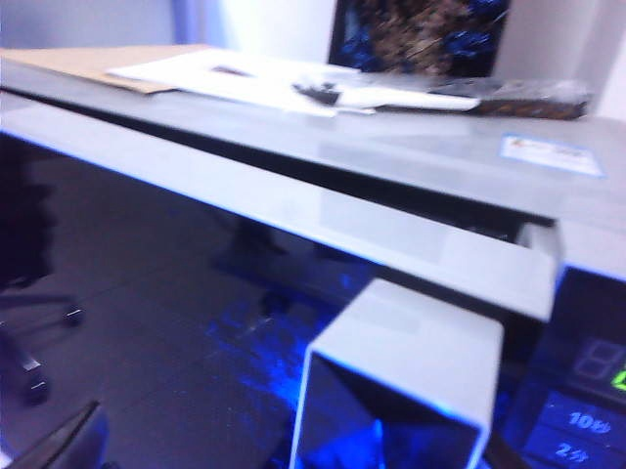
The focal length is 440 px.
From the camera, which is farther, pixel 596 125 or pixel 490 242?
pixel 596 125

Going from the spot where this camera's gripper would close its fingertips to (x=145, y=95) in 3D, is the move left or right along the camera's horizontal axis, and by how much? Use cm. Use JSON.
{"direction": "left", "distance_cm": 8.4}

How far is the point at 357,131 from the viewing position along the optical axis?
223 mm

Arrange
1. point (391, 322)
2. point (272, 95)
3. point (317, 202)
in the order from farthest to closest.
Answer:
point (272, 95)
point (317, 202)
point (391, 322)

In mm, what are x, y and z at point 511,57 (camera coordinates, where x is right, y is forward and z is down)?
(237, 552, -217)

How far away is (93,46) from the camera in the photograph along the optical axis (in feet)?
1.860

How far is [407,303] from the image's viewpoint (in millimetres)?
107

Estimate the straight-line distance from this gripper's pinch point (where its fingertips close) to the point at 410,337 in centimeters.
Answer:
3.2

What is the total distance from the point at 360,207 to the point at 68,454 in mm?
98

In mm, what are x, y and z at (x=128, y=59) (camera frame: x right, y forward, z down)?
(-139, 328, -128)

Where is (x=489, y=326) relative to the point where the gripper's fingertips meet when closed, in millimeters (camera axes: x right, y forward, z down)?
(48, 6, -16)

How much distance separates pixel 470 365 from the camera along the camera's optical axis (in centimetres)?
9.0

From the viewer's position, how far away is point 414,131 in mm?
237

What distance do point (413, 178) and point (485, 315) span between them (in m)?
0.076

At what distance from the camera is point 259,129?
207 mm

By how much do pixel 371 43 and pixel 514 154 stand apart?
42.7 cm

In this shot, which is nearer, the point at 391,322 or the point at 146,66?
the point at 391,322

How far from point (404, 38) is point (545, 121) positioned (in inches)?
12.60

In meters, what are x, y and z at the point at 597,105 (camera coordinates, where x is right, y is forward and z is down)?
(0.303, 0.486, -0.140)

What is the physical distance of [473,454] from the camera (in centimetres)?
8.0

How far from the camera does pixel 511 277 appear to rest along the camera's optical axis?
115 mm

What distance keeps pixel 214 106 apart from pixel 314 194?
0.118m

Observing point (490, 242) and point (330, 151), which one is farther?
point (330, 151)

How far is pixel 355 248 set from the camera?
11.9 cm

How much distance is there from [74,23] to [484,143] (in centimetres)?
52.4

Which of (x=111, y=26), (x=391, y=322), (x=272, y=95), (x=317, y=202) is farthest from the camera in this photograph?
(x=111, y=26)
